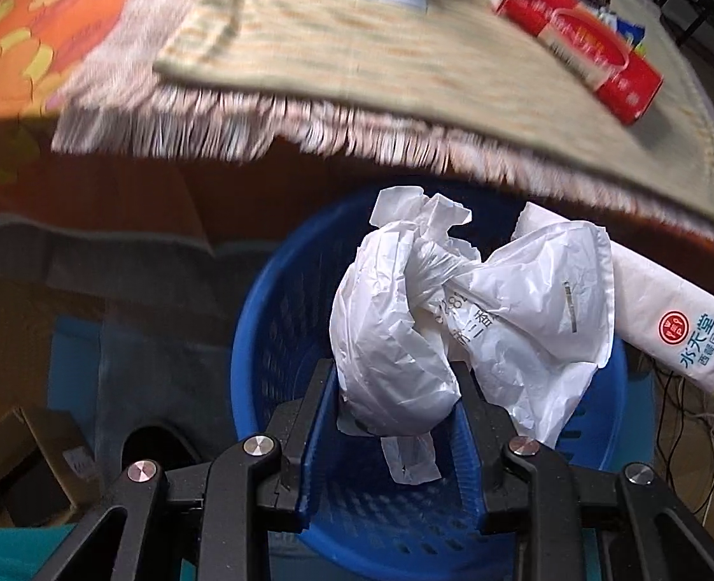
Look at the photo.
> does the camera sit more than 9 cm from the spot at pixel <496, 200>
Yes
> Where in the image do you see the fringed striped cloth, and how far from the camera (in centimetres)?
<322, 41>, 18.8 cm
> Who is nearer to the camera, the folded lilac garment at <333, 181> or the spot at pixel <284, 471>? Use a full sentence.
The camera can't see the folded lilac garment from here.
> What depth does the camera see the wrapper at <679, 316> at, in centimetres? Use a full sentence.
From the look of it, the wrapper at <679, 316> is 12.7 cm from the camera.
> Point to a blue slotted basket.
<285, 316>
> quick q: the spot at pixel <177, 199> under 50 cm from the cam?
Yes
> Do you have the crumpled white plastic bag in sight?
Yes
